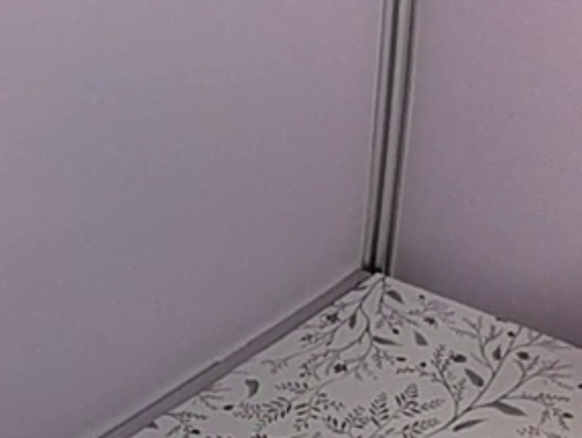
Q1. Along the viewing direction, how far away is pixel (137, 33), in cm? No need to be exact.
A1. 50 centimetres

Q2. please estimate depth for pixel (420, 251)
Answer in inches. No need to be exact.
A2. 34 inches

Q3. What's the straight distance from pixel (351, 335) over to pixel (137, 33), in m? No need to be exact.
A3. 0.39 metres

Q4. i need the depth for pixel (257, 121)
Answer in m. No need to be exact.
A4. 0.64 metres

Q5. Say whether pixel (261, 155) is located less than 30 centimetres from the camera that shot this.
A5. no

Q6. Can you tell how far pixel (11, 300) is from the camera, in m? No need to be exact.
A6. 0.47 metres

